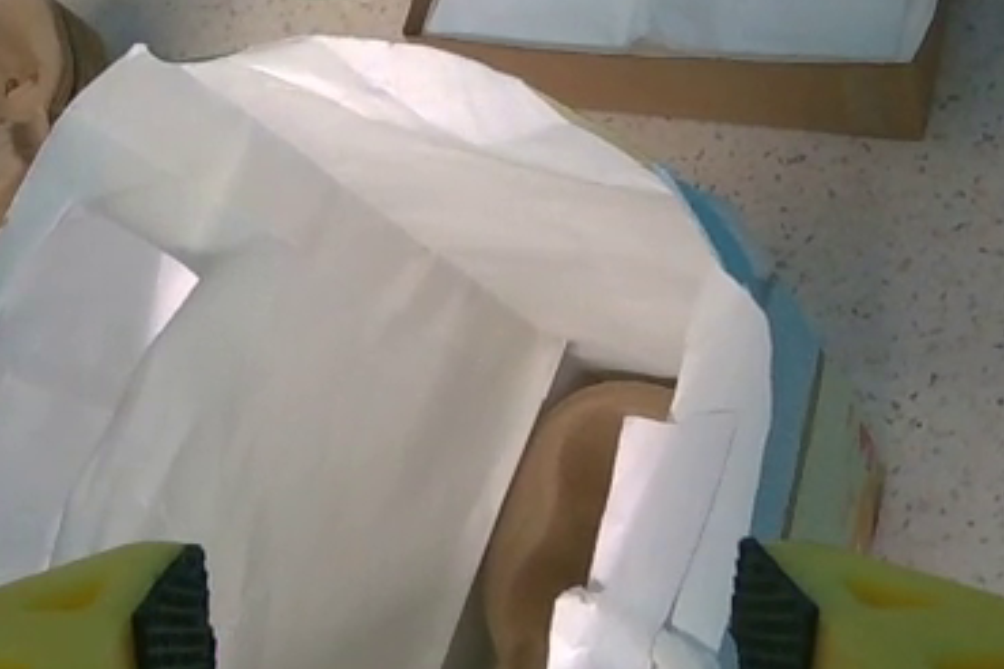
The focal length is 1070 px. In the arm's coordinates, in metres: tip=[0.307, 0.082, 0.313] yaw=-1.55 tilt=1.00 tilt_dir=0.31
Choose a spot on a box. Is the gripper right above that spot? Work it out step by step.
Box: at (880, 101)
Where the gripper would land: (663, 647)
Gap right in the picture ≈ 0.047 m
Gap up in the picture ≈ 0.194 m
Picture right, in the arm's axes = (cos(yaw), sin(yaw)) = (cos(-1.55), sin(-1.55)) = (0.021, -1.000)
Picture up, in the arm's axes = (-sin(yaw), cos(yaw)) = (1.000, 0.021)
Move = gap right × picture right + gap up × picture up = 0.047 × (0.021, -1.000) + 0.194 × (1.000, 0.021) = (0.195, -0.043) m
New position = tip + move = (0.307, 0.082) + (0.195, -0.043) = (0.502, 0.039) m
Distance to move = √(0.195² + (-0.043)²) = 0.200 m
Lined up (within 0.02 m)? 0.200 ≥ 0.02, so no
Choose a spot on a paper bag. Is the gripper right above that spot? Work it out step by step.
Paper bag: at (281, 300)
Where the gripper would land: (663, 647)
Gap right in the picture ≈ -0.096 m
Gap up in the picture ≈ 0.083 m
Picture right, in the arm's axes = (cos(yaw), sin(yaw)) = (cos(-1.55), sin(-1.55)) = (0.021, -1.000)
Picture up, in the arm's axes = (-sin(yaw), cos(yaw)) = (1.000, 0.021)
Move = gap right × picture right + gap up × picture up = -0.096 × (0.021, -1.000) + 0.083 × (1.000, 0.021) = (0.081, 0.098) m
New position = tip + move = (0.307, 0.082) + (0.081, 0.098) = (0.388, 0.180) m
Distance to move = √(0.081² + 0.098²) = 0.127 m
Lined up (within 0.02 m)? 0.127 ≥ 0.02, so no
